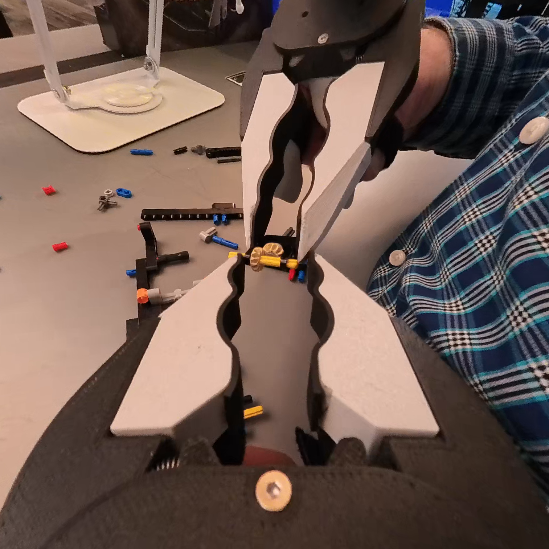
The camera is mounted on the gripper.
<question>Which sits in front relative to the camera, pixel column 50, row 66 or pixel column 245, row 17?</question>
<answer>Pixel column 50, row 66</answer>
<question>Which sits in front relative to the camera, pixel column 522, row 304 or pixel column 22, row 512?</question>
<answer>Pixel column 22, row 512</answer>
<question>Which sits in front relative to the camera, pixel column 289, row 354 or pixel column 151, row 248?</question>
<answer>Pixel column 289, row 354</answer>
